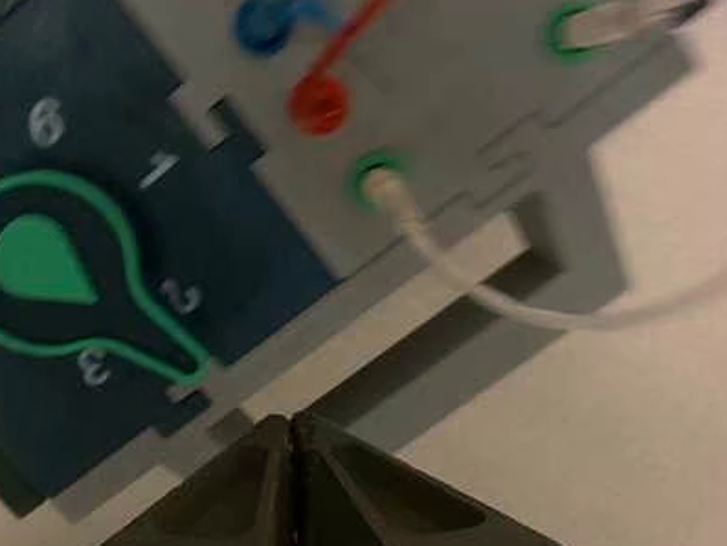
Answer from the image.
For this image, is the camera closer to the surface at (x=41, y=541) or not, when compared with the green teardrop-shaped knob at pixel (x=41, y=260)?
No.

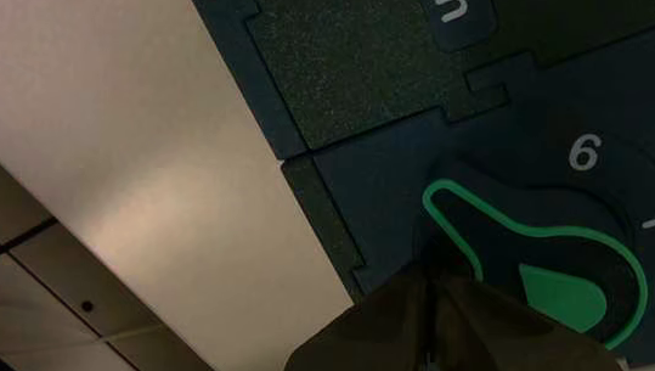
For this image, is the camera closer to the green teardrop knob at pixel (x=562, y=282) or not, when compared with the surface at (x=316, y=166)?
Yes.

